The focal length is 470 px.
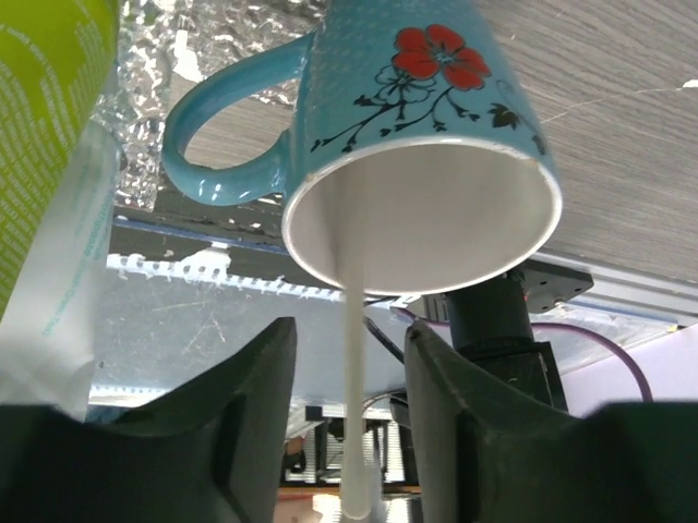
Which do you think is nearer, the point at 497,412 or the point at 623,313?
the point at 497,412

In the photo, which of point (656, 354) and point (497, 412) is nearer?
point (497, 412)

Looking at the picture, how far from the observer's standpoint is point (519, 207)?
0.464ft

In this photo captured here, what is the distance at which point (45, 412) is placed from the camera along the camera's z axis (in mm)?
34

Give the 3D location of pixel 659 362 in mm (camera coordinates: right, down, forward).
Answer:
(370, 120, 550)

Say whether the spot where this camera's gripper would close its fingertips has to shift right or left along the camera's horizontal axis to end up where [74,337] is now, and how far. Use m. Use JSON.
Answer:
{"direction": "left", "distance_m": 0.077}

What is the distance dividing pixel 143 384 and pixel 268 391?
0.597 metres

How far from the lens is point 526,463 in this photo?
4.7 centimetres

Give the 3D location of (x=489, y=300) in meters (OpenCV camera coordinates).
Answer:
(0.106, 0.029, 0.353)

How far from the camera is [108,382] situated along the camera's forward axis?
613 mm

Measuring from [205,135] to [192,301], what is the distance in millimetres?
204

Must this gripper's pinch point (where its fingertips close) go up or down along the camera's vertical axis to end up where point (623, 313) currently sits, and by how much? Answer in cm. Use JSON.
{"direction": "down", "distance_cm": 3.4}

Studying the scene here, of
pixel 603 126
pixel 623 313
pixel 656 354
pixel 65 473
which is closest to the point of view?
pixel 65 473

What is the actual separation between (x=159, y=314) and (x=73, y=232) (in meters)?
0.329

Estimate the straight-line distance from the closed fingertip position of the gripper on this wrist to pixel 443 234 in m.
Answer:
0.045

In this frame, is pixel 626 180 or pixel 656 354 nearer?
pixel 626 180

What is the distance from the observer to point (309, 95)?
13.6 centimetres

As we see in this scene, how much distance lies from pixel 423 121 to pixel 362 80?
0.077ft

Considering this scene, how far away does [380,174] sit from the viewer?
0.167 metres

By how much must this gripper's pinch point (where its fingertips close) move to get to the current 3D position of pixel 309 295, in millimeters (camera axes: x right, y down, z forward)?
(-34, 10, 267)

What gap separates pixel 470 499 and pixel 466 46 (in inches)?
4.50

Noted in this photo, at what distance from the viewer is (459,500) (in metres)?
0.066

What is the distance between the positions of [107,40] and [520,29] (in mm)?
169

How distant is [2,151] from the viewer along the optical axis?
0.078m

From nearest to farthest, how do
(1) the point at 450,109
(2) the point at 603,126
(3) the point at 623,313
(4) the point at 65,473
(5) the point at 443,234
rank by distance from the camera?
1. (4) the point at 65,473
2. (1) the point at 450,109
3. (5) the point at 443,234
4. (2) the point at 603,126
5. (3) the point at 623,313

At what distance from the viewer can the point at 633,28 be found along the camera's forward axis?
0.203 metres

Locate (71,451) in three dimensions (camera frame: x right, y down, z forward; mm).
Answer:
(-22, 15, 37)
